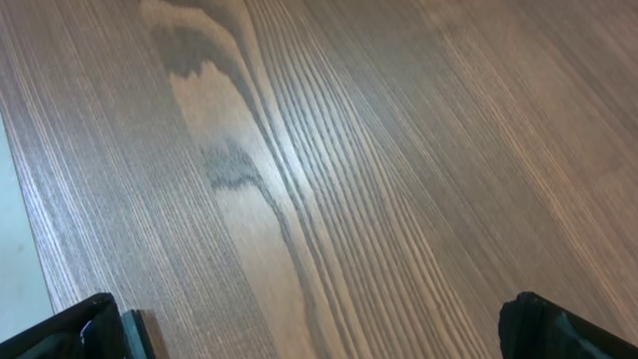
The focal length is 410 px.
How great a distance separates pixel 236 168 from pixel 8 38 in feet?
0.87

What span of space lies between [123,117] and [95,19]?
0.12m

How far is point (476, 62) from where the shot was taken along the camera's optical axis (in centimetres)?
42.2

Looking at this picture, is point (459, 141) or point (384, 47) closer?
point (459, 141)

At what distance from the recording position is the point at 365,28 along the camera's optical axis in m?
0.42

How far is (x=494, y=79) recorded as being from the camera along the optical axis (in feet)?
1.37

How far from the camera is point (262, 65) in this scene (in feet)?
1.31

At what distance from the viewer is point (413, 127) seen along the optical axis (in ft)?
1.28

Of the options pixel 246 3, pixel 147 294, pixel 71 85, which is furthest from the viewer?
pixel 246 3

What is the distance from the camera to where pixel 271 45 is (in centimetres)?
40.8

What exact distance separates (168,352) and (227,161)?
0.16m

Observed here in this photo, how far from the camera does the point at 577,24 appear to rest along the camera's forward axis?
45.3cm

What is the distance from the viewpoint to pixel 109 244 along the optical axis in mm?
332

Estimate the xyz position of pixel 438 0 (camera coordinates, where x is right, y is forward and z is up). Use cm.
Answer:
(13.3, 44.7, 20.0)

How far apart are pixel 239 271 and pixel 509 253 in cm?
23.4

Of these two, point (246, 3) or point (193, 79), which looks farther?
point (246, 3)

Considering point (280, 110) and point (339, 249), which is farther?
point (280, 110)

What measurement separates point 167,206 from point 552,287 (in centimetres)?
33.9

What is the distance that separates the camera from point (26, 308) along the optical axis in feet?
1.03

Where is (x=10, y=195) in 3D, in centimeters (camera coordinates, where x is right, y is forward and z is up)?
(-26.3, 34.1, -1.3)

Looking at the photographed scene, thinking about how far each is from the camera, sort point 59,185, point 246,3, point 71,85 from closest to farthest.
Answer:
1. point 59,185
2. point 71,85
3. point 246,3

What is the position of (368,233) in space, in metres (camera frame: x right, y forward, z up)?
(0.043, 0.352, -0.047)

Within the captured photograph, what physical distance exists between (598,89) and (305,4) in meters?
0.33
